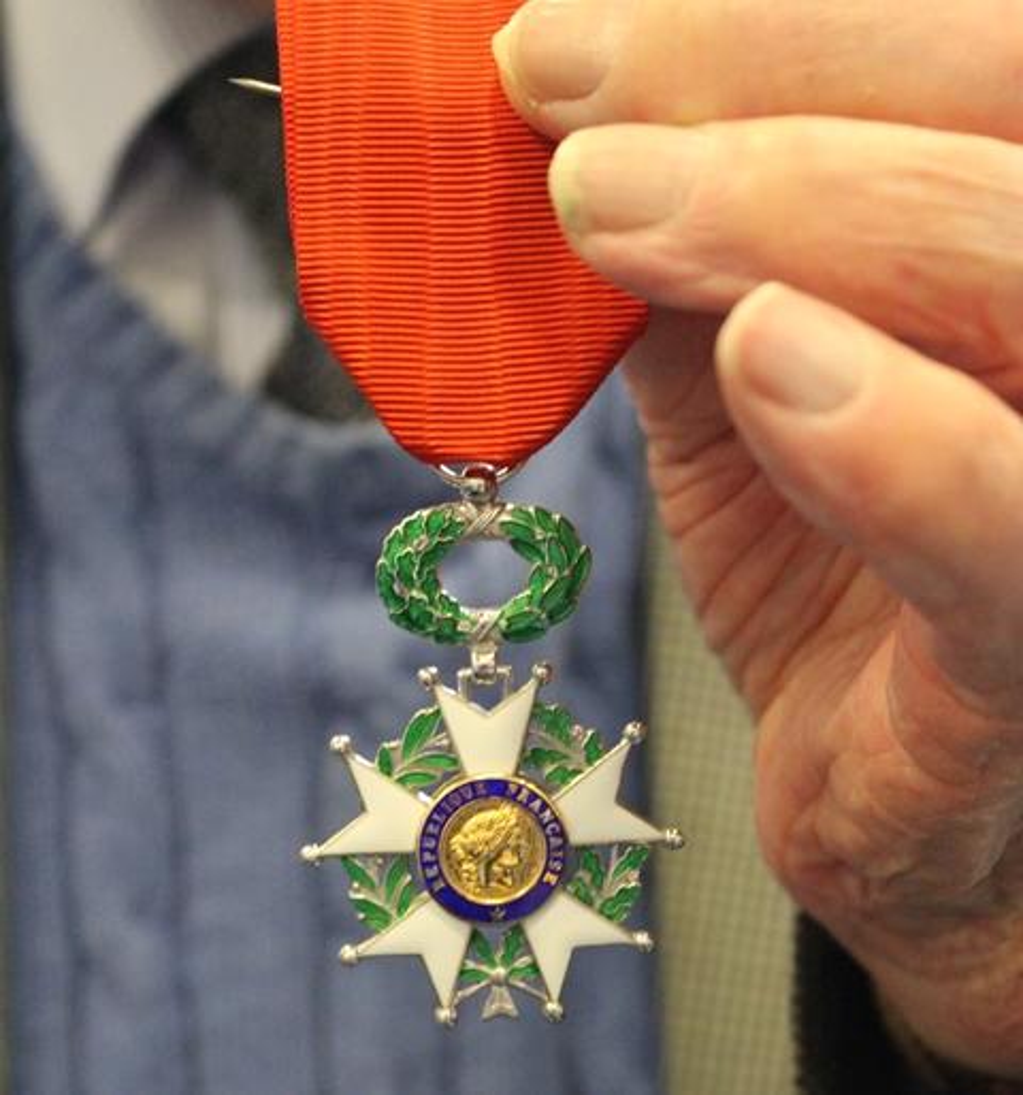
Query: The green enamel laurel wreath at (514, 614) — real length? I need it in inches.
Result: I'd put the green enamel laurel wreath at (514, 614) at 0.9 in.
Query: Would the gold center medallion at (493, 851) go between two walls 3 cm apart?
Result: Yes.
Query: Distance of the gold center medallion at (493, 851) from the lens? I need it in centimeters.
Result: Close to 27.6 cm.
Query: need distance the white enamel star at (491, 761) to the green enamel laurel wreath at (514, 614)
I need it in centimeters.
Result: Around 1.6 cm.
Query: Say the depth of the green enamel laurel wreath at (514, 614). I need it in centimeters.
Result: The green enamel laurel wreath at (514, 614) sits about 27.7 cm away.
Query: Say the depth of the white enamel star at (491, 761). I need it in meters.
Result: Depth: 0.276 m.
